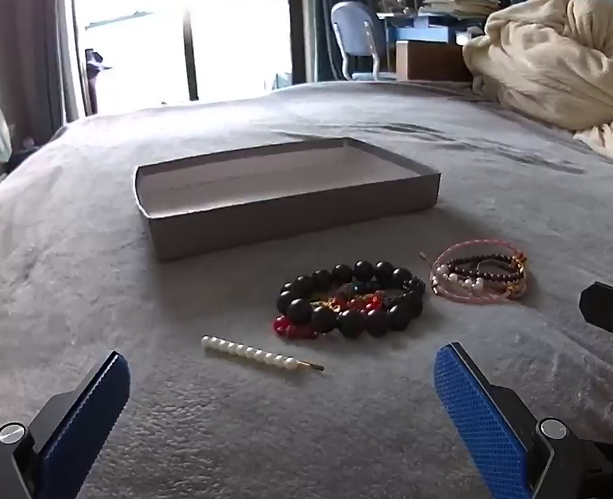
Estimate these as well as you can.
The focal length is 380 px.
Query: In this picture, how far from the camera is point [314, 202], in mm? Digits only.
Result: 317
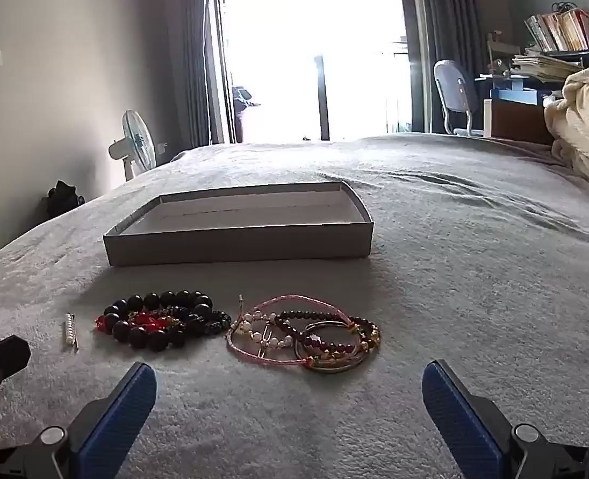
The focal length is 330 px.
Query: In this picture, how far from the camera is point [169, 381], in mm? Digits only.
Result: 162
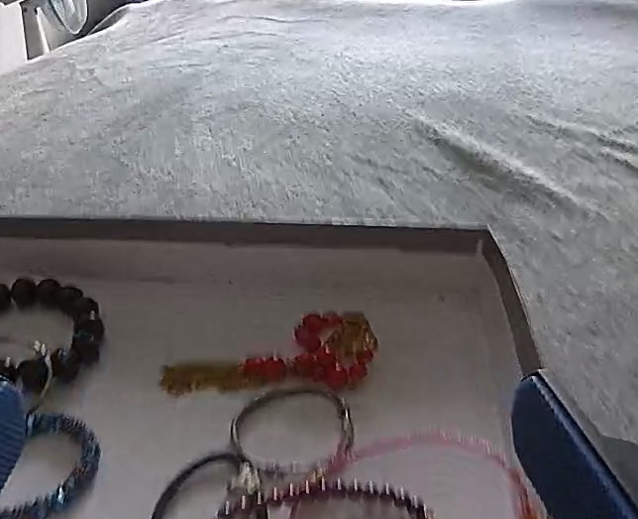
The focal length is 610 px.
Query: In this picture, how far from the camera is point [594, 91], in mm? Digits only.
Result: 543
